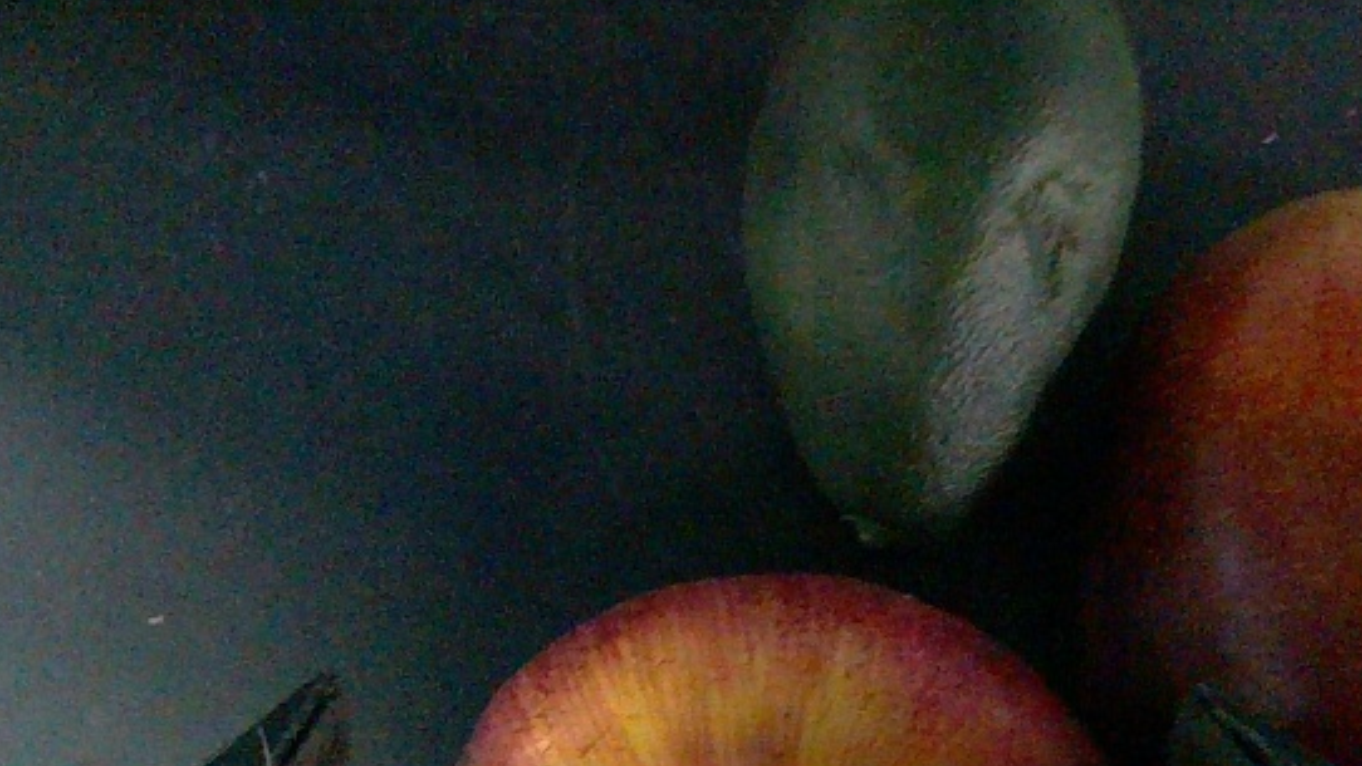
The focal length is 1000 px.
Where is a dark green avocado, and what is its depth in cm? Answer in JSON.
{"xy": [943, 207], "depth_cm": 12.3}
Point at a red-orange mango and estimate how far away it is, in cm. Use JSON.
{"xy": [1318, 458], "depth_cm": 11.5}
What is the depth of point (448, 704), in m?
0.151
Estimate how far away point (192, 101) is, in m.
0.177
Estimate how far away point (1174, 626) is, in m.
0.122
